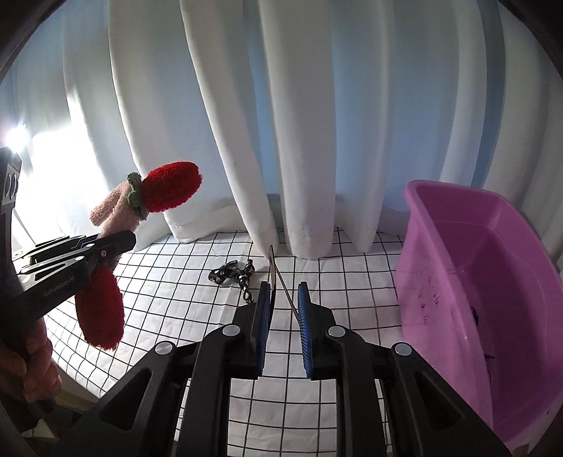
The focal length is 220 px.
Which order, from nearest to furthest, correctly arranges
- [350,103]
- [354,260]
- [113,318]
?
1. [113,318]
2. [350,103]
3. [354,260]

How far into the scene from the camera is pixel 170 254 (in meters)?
0.455

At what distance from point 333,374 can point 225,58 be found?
1.070ft

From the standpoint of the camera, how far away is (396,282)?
352 millimetres

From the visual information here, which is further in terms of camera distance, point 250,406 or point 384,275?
point 384,275

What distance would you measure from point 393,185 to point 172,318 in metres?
0.479

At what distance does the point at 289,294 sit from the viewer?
0.367 meters

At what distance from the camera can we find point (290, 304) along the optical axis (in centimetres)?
35.1

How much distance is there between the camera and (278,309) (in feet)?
1.138

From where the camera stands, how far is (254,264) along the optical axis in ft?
1.378

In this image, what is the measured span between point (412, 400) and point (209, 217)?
0.470 m

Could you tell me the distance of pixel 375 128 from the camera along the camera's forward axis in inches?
9.97

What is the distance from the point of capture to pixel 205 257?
0.442 m

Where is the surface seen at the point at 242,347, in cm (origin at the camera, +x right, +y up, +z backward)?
(-1.5, -4.0, -7.2)

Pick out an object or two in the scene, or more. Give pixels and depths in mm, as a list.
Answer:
- purple bin (415, 245): 257 mm
- grid-print cloth (352, 281): 375 mm

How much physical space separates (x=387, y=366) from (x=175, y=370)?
0.243ft

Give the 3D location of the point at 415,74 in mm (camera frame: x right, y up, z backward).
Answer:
(202, 252, -212)

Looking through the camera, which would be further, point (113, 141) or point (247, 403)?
point (113, 141)
